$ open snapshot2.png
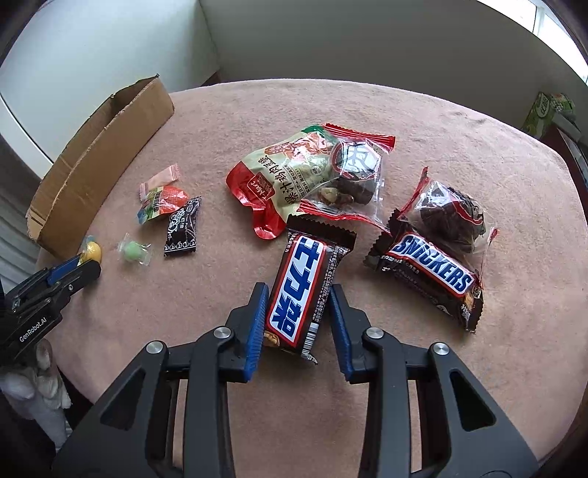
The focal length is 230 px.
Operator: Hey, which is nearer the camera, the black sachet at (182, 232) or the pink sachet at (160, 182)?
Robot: The black sachet.
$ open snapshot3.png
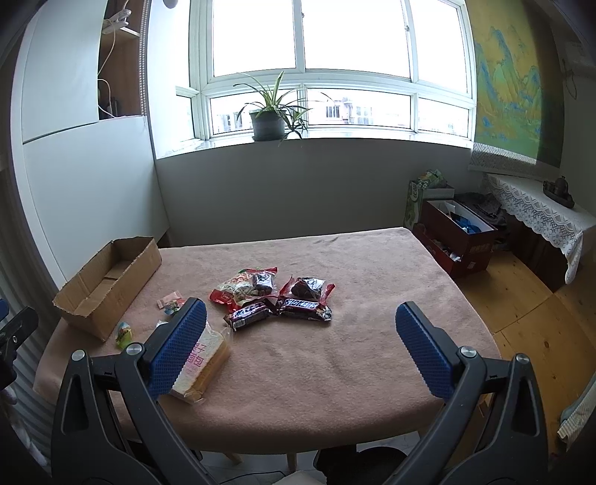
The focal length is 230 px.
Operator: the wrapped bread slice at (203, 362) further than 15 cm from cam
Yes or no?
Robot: Yes.
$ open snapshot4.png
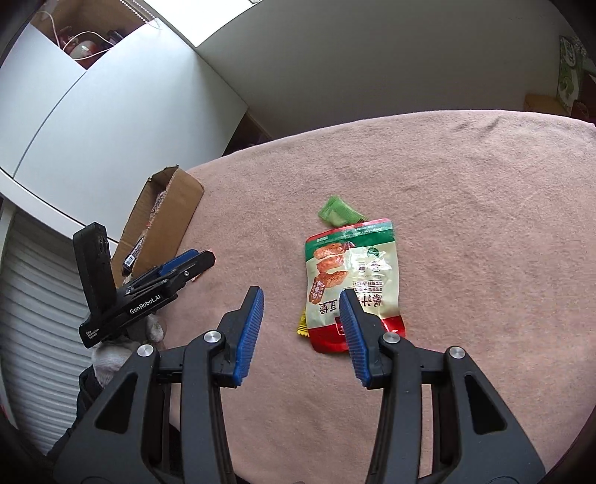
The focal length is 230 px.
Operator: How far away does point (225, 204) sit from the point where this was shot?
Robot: Approximately 30.1 cm.
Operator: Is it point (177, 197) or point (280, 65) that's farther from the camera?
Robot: Point (280, 65).
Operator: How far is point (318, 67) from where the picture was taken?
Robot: Approximately 54.7 cm.
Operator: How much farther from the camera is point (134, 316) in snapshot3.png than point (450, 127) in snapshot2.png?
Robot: 13.8 cm.
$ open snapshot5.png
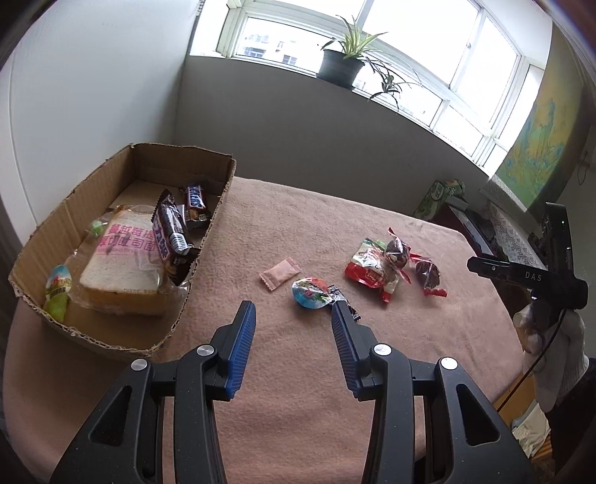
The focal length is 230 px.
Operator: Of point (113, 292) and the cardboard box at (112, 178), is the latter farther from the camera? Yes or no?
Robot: Yes.
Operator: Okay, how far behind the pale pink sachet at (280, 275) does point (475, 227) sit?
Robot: Approximately 60.7 cm.
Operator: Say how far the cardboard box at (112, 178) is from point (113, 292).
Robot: Approximately 18.2 cm.
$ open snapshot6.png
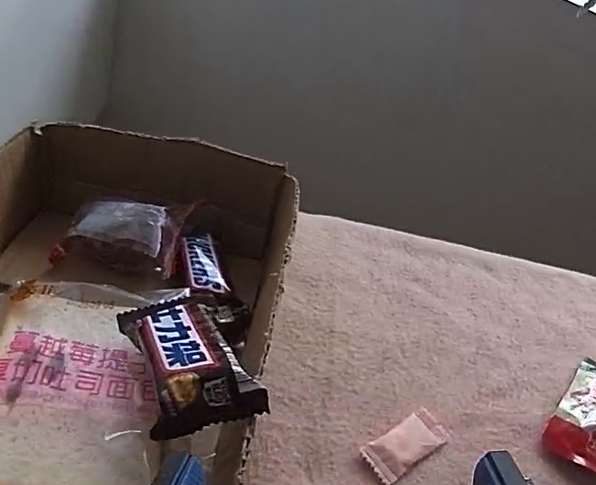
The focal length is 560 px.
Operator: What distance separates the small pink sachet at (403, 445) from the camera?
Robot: Approximately 25.3 cm.
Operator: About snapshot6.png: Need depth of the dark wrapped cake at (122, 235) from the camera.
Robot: Approximately 28.5 cm.
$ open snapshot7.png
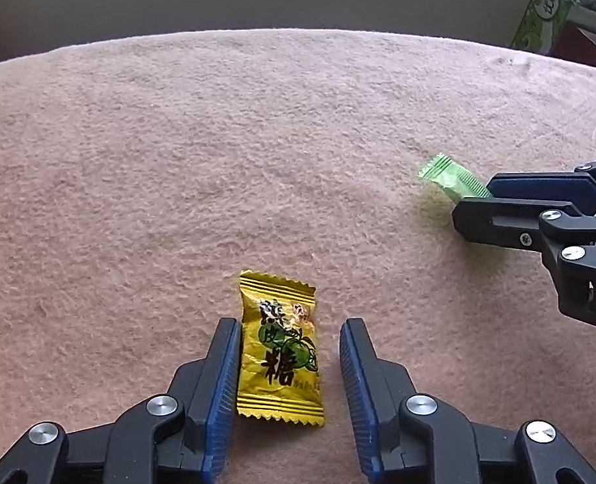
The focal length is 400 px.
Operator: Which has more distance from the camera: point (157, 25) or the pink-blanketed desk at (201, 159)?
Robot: Point (157, 25).
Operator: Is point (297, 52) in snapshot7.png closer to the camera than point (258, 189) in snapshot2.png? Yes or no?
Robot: No.
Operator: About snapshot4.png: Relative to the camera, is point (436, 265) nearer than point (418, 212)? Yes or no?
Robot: Yes.
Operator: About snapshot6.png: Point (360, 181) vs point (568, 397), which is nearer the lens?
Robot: Point (568, 397).
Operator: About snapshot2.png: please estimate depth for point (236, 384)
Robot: Approximately 10.9 cm.
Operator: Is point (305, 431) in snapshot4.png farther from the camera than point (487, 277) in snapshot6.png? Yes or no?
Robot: No.
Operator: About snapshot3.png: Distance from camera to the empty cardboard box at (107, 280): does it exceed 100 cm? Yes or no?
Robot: No.
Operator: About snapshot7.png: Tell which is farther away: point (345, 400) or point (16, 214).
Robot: Point (16, 214).
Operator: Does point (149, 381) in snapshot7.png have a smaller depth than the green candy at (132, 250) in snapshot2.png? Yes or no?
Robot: Yes.
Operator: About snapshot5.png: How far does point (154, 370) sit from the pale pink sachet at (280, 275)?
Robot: Approximately 18.3 cm.
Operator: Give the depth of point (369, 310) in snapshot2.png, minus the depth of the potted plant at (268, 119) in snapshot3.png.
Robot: -67.4 cm.
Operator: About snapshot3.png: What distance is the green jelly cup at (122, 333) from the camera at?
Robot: Approximately 26.1 cm.
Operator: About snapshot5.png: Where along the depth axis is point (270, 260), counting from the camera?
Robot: Approximately 26.1 cm.
